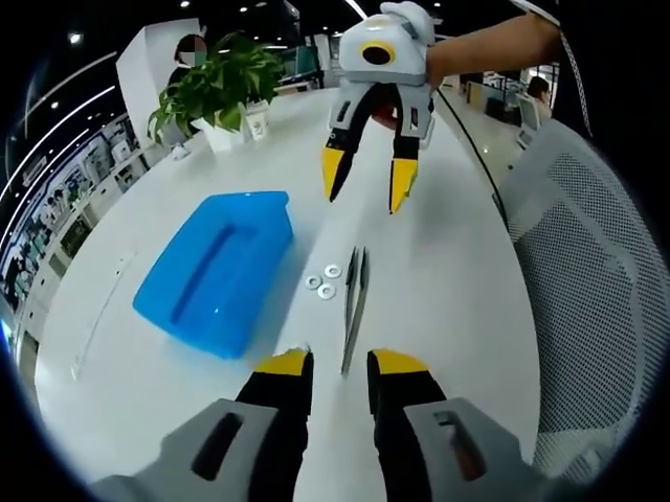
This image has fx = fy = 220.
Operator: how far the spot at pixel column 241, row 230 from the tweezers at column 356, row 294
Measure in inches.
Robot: 6.7 in
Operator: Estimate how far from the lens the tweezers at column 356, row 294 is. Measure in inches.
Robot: 7.5 in
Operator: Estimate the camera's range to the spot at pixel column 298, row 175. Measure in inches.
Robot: 13.6 in
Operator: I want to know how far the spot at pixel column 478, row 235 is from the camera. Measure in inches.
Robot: 8.5 in
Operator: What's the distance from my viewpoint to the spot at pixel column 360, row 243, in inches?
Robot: 9.0 in
